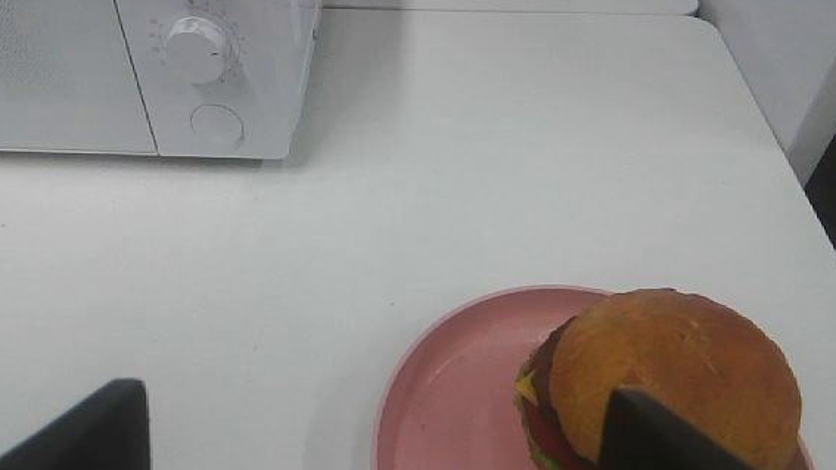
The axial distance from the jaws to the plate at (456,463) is 7.7 in.
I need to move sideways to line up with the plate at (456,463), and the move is 1.6 in to the right.
